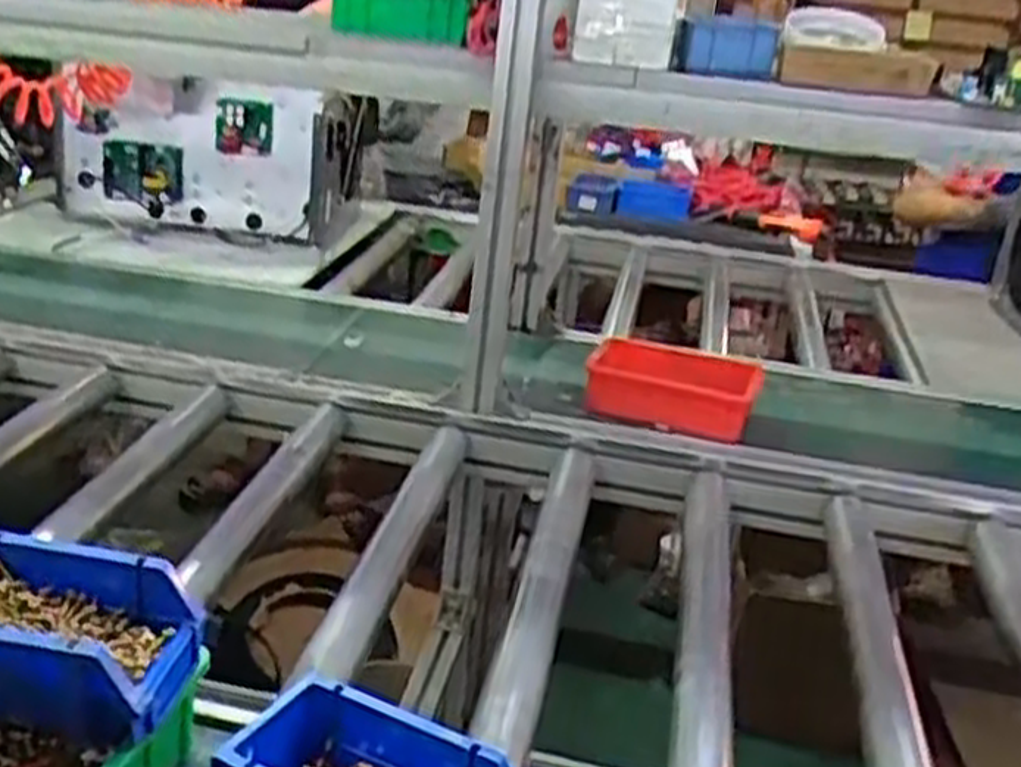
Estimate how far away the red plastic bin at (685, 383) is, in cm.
136.4
